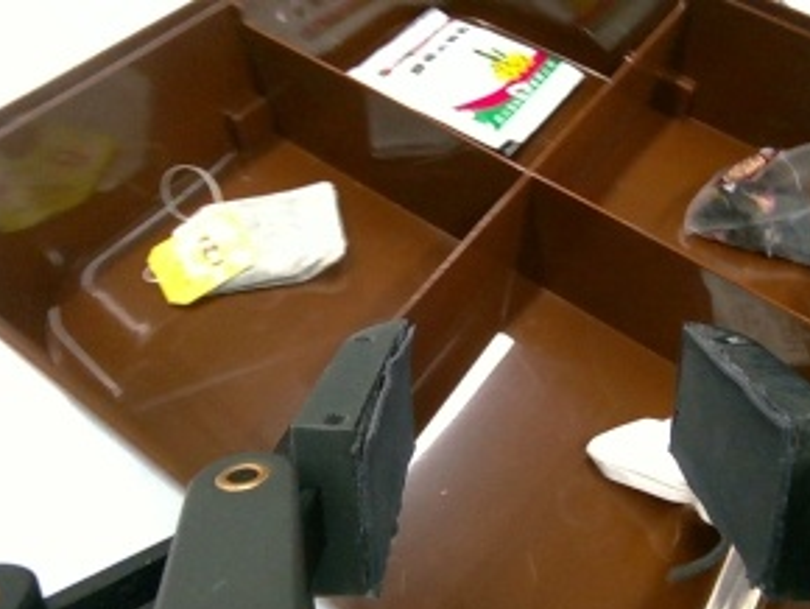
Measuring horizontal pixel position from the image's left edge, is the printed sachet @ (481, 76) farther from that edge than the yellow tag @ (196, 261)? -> yes
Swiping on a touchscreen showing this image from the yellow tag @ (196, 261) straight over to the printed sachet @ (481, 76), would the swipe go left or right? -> right
